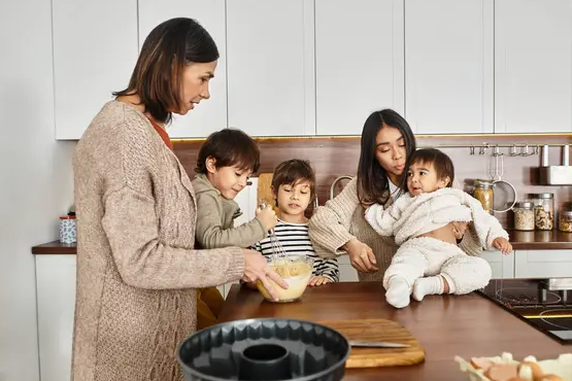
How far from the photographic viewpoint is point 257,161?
65.7 inches

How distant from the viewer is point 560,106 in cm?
287

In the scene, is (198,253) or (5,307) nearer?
(198,253)

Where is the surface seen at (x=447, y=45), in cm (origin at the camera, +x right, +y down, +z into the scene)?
(91, -82, 284)

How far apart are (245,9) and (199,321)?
1.90 metres

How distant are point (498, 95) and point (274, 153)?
1.35 m

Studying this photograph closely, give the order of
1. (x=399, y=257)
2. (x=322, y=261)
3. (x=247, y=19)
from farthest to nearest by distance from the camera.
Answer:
1. (x=247, y=19)
2. (x=322, y=261)
3. (x=399, y=257)

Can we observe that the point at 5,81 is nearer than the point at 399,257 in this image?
No

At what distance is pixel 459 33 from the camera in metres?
2.84

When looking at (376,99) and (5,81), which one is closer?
(5,81)

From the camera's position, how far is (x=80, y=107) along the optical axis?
2877 mm

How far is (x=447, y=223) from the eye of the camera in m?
1.64

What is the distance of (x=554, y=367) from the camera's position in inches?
28.2

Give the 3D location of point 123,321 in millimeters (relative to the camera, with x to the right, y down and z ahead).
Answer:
(-357, 288, 1099)

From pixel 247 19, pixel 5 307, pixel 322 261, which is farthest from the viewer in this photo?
pixel 247 19

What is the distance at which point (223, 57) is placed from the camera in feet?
9.36

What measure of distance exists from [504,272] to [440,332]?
1.82 meters

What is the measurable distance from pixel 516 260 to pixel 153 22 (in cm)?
237

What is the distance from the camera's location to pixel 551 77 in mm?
2867

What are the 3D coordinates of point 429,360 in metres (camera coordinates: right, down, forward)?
(0.24, 0.29, 0.85)

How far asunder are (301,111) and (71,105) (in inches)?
51.8

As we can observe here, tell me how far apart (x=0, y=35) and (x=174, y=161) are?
1.69m

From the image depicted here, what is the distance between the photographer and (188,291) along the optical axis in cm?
124
